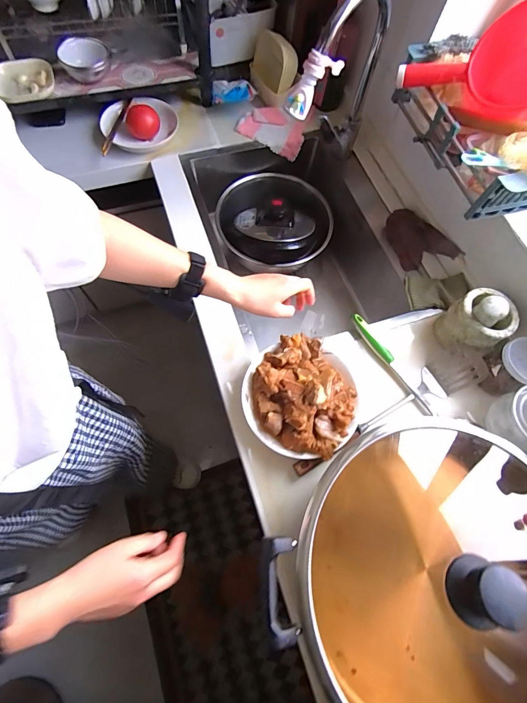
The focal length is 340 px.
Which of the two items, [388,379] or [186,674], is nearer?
[388,379]

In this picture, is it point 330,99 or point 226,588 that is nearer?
point 330,99

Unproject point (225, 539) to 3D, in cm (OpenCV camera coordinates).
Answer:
(-14.1, 68.4, 127.9)

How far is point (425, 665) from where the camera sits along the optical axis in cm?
47.3

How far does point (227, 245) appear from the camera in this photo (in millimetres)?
843

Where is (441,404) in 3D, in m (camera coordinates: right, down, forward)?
(0.337, 0.099, 0.664)

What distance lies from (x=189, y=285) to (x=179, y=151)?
0.58 meters

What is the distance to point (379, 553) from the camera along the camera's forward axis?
51.4cm

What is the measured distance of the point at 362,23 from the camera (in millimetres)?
750

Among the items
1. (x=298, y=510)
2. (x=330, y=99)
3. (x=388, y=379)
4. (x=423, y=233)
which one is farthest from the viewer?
(x=330, y=99)

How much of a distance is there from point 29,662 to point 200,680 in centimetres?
55.1

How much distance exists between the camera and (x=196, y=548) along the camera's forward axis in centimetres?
128.4

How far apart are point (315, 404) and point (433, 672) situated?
1.220 feet

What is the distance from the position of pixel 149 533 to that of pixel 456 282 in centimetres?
74.0

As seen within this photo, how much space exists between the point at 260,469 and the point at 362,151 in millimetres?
851

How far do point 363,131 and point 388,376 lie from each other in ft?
2.18

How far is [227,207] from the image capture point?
3.058 feet

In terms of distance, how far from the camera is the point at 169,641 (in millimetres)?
1166

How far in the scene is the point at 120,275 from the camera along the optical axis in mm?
419

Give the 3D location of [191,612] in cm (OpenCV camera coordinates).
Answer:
(-24.8, 88.2, 119.7)

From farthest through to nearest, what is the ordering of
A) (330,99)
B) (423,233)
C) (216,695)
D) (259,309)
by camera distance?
(216,695) → (330,99) → (423,233) → (259,309)

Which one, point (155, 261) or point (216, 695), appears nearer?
point (155, 261)

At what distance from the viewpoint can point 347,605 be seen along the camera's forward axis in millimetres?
476
